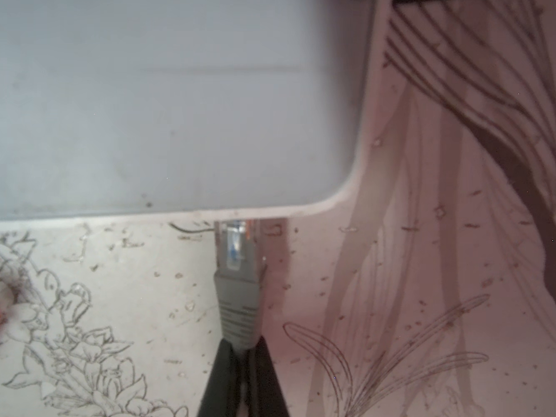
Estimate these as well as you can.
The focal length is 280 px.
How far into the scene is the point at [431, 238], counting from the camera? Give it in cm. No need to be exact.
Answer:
10 cm
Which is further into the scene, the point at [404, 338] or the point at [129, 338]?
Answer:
The point at [404, 338]
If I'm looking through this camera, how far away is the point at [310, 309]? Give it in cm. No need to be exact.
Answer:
10 cm
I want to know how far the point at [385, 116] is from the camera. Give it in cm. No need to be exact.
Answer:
8 cm
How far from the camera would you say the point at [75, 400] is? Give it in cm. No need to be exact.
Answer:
10 cm
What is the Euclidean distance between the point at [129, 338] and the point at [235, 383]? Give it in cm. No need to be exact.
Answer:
4 cm
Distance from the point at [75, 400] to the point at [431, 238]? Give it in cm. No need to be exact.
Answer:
13 cm
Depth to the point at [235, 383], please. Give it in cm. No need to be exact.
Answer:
8 cm
